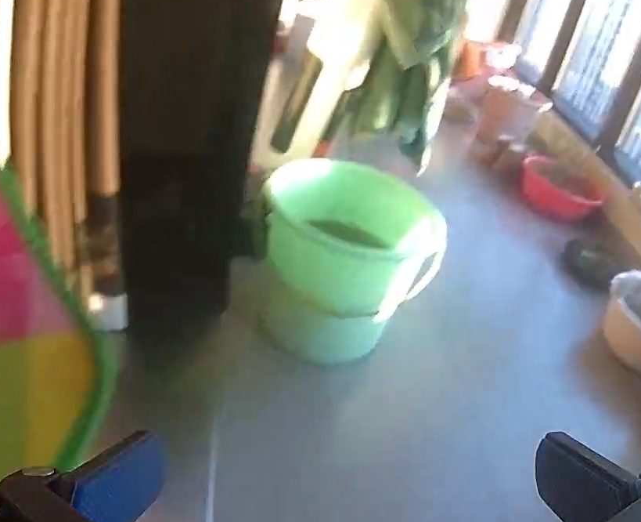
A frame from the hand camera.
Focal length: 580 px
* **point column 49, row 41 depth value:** 639 millimetres
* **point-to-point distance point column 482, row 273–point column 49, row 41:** 1283 millimetres
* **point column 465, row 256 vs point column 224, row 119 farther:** Point column 465, row 256
